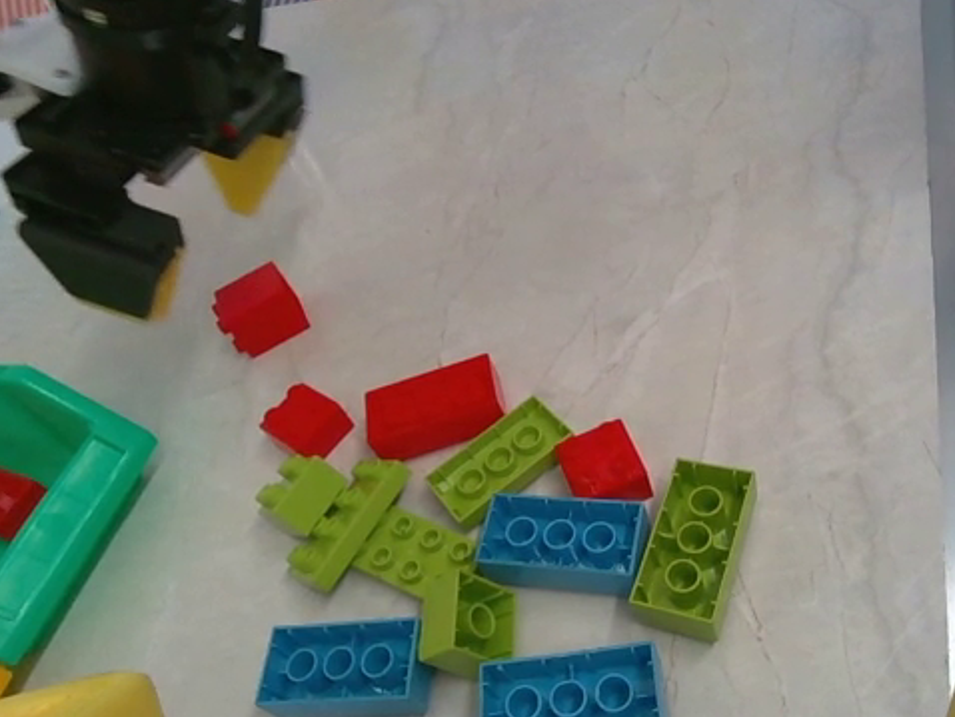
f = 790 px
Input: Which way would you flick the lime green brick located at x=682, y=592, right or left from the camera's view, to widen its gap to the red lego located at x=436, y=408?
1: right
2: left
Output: 1
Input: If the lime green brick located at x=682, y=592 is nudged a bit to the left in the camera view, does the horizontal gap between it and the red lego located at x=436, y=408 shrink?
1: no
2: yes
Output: 2
